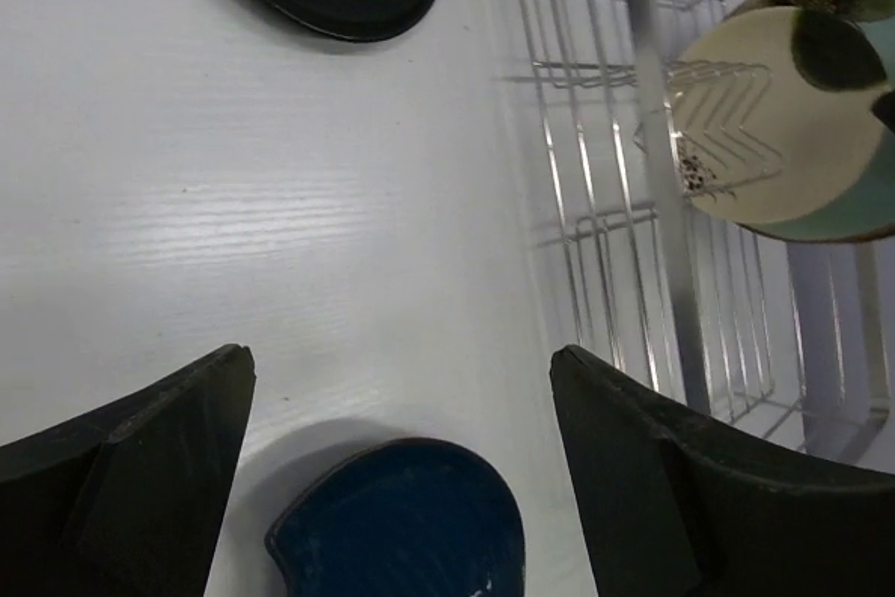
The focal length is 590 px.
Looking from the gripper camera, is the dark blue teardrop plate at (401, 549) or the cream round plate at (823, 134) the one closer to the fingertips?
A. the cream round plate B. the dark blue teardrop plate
B. the dark blue teardrop plate

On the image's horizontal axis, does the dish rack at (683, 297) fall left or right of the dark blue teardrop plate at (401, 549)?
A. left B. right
B. right

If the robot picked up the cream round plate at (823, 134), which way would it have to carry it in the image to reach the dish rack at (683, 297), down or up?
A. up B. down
B. down

